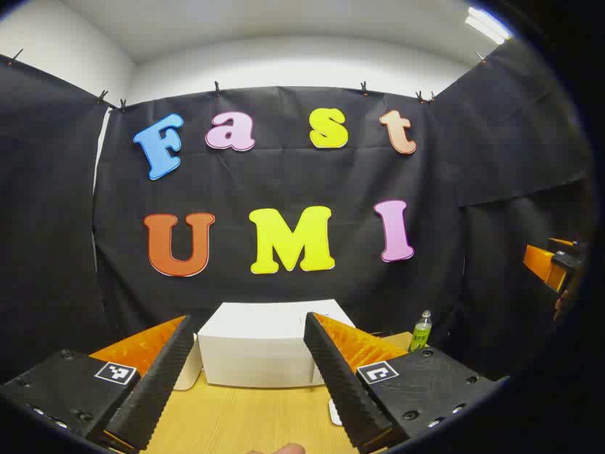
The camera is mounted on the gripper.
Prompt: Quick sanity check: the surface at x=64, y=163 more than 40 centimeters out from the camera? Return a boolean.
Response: true

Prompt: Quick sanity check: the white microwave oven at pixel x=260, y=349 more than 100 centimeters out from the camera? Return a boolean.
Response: false

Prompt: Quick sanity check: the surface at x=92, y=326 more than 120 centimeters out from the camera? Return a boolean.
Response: false

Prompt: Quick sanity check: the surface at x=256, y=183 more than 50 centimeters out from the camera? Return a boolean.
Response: true

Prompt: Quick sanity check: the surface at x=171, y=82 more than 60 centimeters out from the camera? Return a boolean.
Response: true

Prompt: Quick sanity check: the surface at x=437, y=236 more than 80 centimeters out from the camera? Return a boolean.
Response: true

